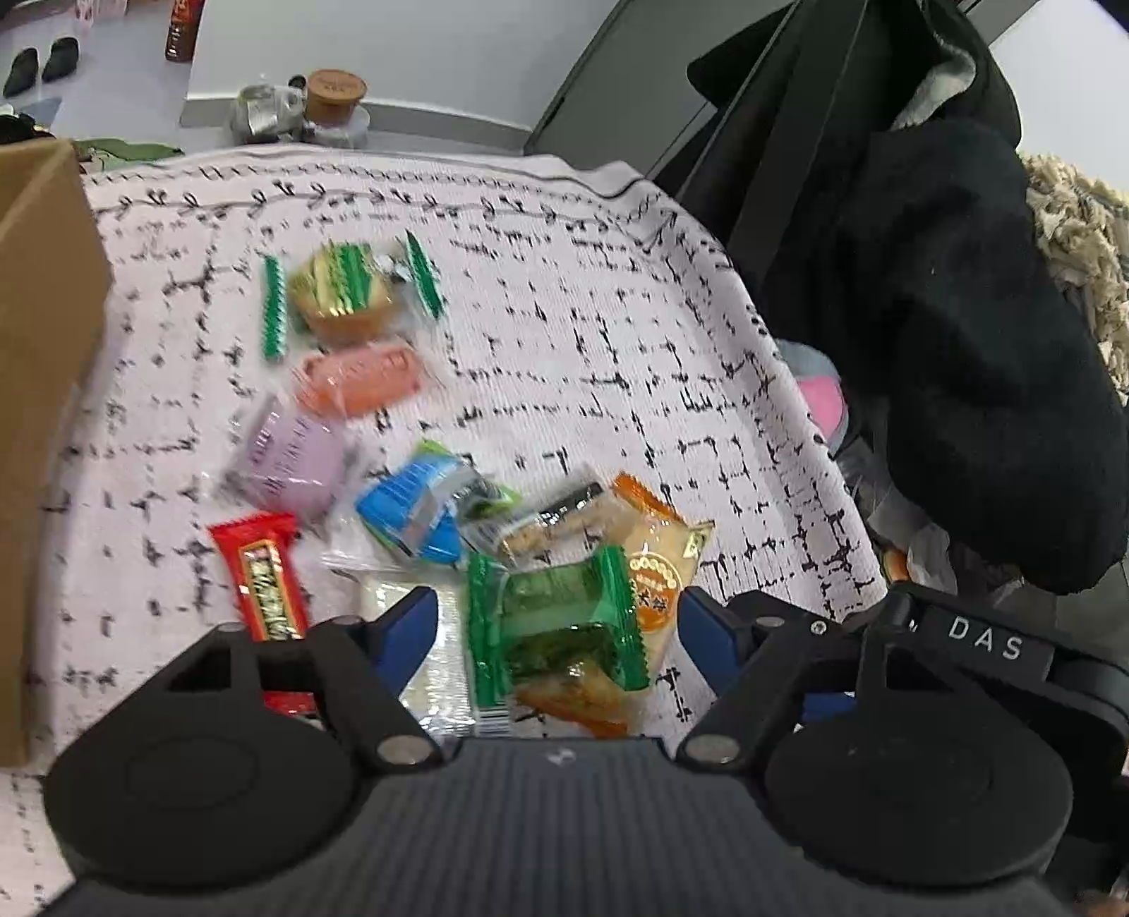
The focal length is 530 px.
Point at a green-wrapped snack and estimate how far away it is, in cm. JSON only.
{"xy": [530, 625], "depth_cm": 15.5}
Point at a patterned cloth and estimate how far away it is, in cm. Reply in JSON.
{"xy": [601, 336], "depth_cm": 29.2}
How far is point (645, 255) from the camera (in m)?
0.352
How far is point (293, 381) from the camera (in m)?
0.197
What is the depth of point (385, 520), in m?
0.181
